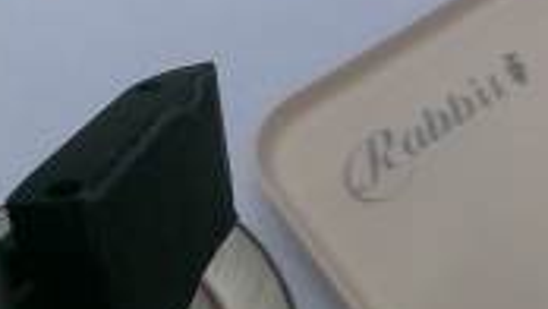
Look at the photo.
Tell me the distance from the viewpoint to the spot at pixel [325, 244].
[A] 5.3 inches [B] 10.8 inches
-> [B]
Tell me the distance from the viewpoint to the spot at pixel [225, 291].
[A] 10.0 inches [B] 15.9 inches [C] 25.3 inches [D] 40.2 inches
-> [A]
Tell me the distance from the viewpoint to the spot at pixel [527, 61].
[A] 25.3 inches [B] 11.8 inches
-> [B]
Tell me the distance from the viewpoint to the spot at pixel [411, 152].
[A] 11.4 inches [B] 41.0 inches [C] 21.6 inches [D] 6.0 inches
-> [A]
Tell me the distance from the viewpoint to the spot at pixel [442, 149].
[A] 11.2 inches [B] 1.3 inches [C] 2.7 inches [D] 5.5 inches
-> [A]
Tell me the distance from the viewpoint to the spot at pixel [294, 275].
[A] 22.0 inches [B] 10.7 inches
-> [B]
